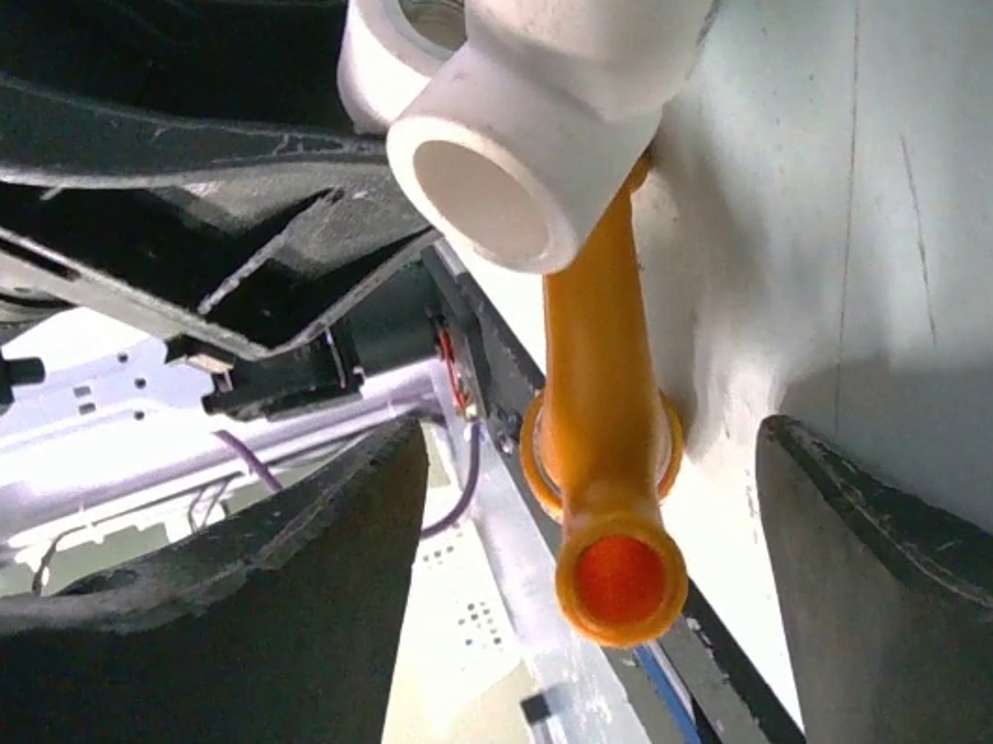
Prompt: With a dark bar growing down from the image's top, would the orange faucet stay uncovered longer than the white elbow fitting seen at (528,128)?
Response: yes

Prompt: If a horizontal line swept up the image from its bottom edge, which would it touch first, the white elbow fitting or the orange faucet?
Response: the orange faucet

